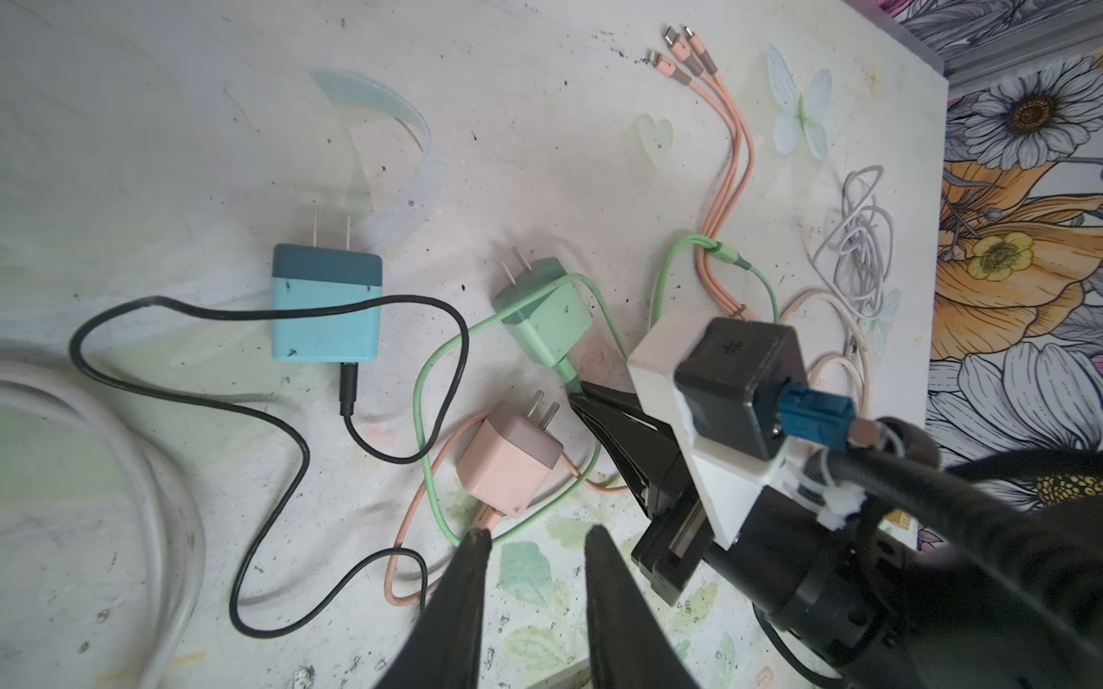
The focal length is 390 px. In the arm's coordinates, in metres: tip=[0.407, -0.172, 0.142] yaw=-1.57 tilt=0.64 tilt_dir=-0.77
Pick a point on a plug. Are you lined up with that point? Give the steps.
Plug: at (503, 467)
Spot straight below the gripper: (428, 434)
Offset right in the picture ≈ 0.035 m
Offset up in the picture ≈ -0.017 m
Picture right, in the arm's axes = (cos(yaw), sin(yaw)) = (cos(-1.57), sin(-1.57)) = (0.001, -1.000)
Picture up, in the arm's axes = (-sin(yaw), cos(yaw)) = (1.000, 0.001)
Move = offset right × picture right + offset up × picture up = 0.035 × (0.001, -1.000) + (-0.017) × (1.000, 0.001) = (-0.017, -0.035) m
New position = tip + move = (0.407, -0.172) + (-0.017, -0.035) = (0.390, -0.207) m
Distance to move = √((-0.017)² + (-0.035)²) = 0.039 m
Lined up (within 0.02 m)? 0.039 ≥ 0.02, so no
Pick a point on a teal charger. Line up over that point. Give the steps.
Teal charger: at (319, 276)
Spot straight below the gripper: (428, 434)
Offset right in the picture ≈ -0.047 m
Offset up in the picture ≈ 0.071 m
Picture right, in the arm's axes = (cos(yaw), sin(yaw)) = (cos(-1.57), sin(-1.57)) = (0.001, -1.000)
Picture up, in the arm's axes = (-sin(yaw), cos(yaw)) = (1.000, 0.001)
Move = offset right × picture right + offset up × picture up = -0.047 × (0.001, -1.000) + 0.071 × (1.000, 0.001) = (0.071, 0.047) m
New position = tip + move = (0.407, -0.172) + (0.071, 0.047) = (0.478, -0.125) m
Distance to move = √(0.071² + 0.047²) = 0.085 m
Lined up to begin with (within 0.02 m)? 0.085 ≥ 0.02, so no
